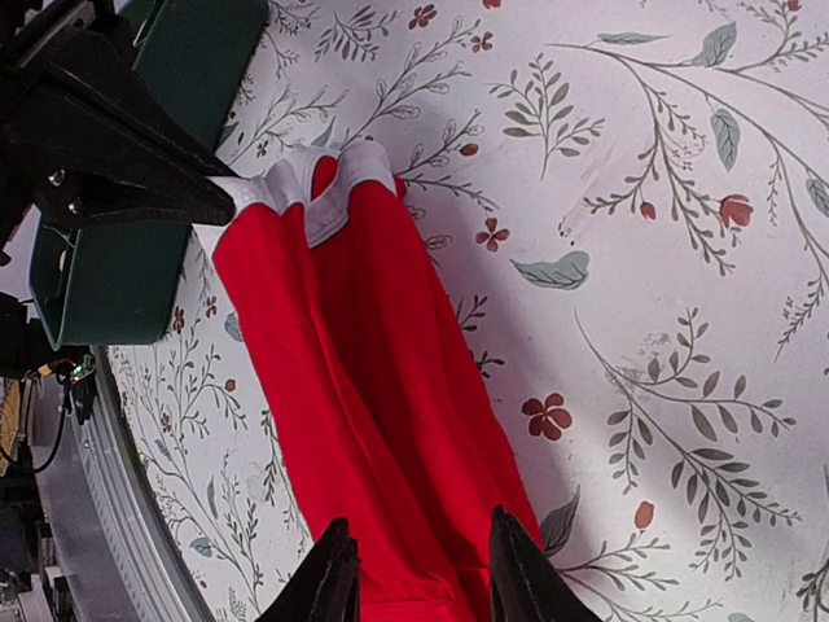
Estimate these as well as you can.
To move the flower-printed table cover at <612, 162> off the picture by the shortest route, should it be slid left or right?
right
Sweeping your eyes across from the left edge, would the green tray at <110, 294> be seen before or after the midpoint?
before
